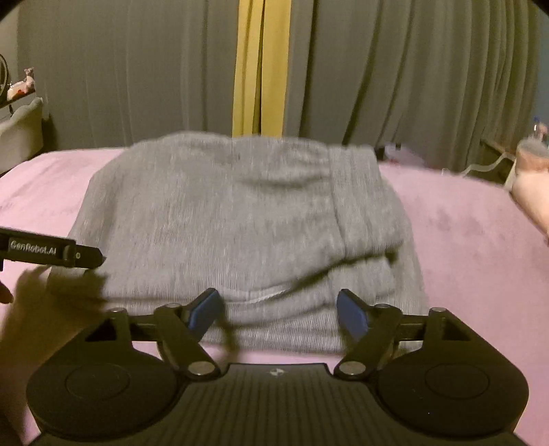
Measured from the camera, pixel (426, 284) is 25.0 cm away.
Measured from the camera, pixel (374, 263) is 20.3 cm away.
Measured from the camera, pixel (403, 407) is 4.1 cm away.
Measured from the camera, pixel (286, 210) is 25.1 cm away.
